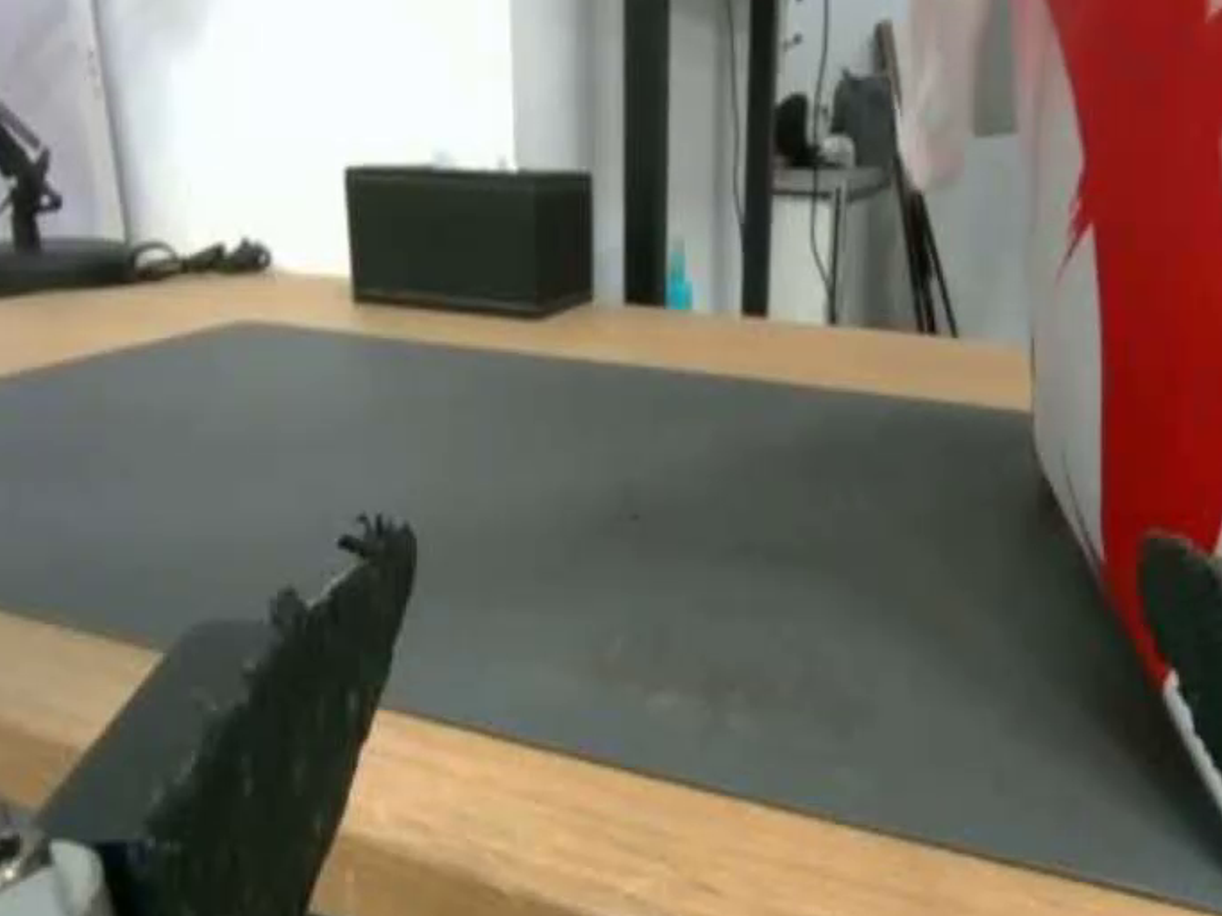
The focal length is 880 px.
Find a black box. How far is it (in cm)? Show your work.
Position in the image: (441, 237)
Endpoints: (349, 237), (590, 245)
Size in the image = sqrt((590 - 349)^2 + (245 - 237)^2) = 241 px
Physical size: about 22.8 cm
Distance = focal length * physical size / size in the image = 880 * 22.8 / 241 = 83.3 cm
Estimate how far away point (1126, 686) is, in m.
0.299
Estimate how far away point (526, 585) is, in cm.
34.6
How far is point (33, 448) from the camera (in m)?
0.465
